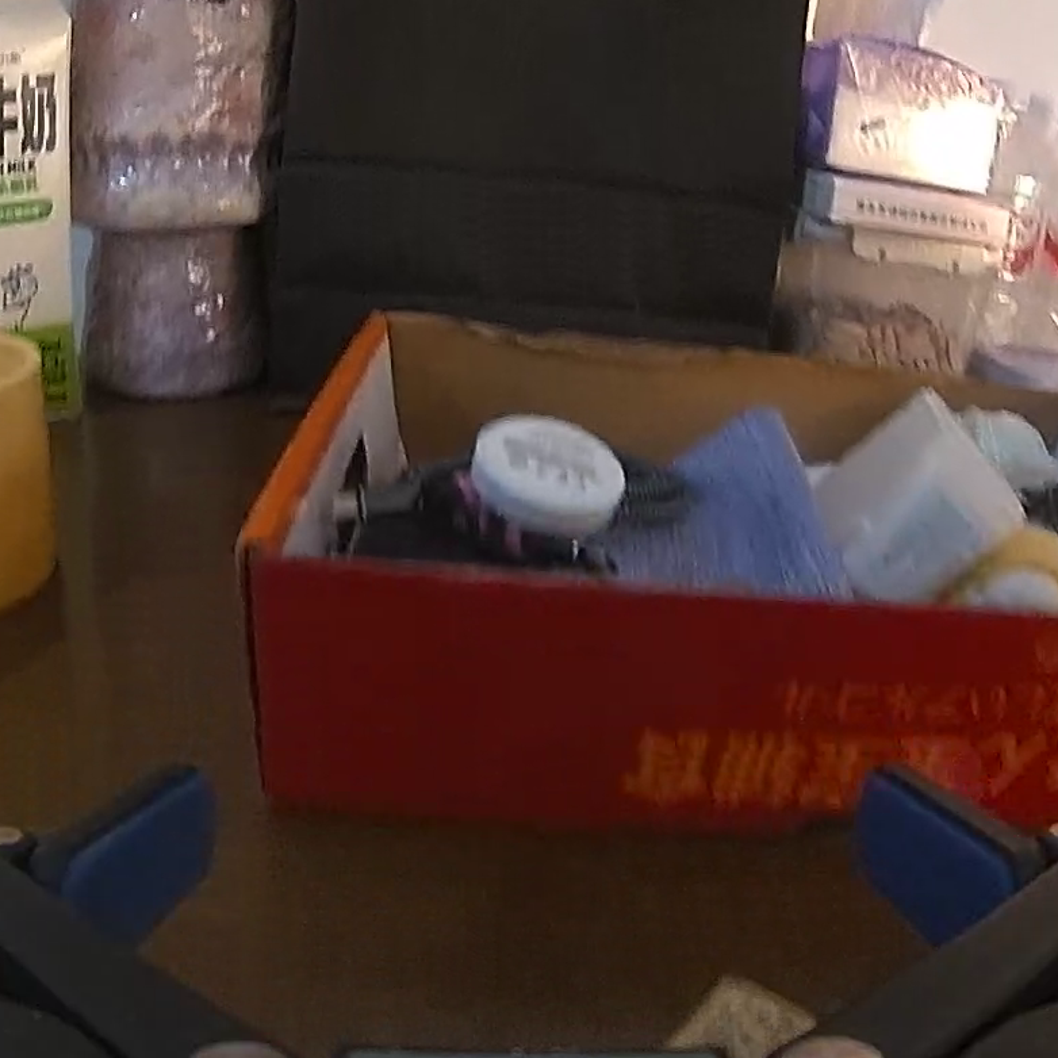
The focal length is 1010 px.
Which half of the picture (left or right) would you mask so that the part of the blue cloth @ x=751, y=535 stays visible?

Left.

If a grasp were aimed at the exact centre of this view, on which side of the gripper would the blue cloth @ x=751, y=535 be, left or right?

Right.

